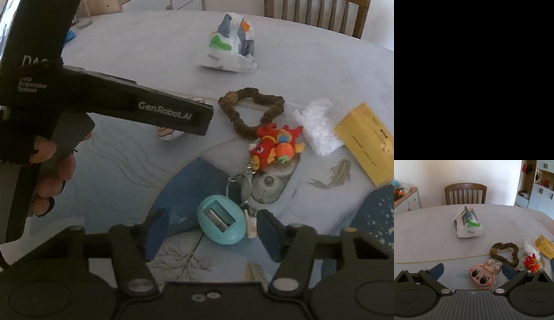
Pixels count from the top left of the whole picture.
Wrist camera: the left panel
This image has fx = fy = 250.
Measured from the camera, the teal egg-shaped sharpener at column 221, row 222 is 168 mm away.
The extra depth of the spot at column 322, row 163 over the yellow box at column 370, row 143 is 37 mm.
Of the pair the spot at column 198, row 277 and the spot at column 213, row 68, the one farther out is the spot at column 213, row 68.
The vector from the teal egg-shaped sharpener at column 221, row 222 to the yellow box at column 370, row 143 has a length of 143 mm.
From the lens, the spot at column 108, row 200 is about 214 mm away.
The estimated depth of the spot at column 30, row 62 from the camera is 91 mm.
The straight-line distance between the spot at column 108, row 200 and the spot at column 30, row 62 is 148 mm.
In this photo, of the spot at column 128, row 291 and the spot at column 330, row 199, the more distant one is the spot at column 330, row 199.
